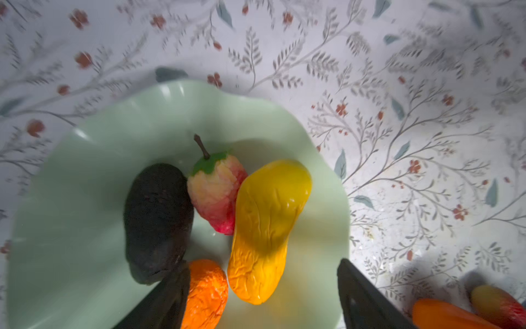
Moving straight along its axis, the tool tip reaches the level of the bowl at x=74, y=287 after 2.0 cm.
The three-part move needed to put the fingertips on the dark avocado at x=157, y=207 is 7.7 cm left, 0.0 cm up and 4.8 cm forward.
Looking down the gripper's axis, the fingertips are behind the yellow-orange squash at x=274, y=191 by 3.4 cm.
For the TCP to aim directly at the bowl at x=74, y=287, the required in-plane correction is 13.2 cm left and 4.2 cm down.
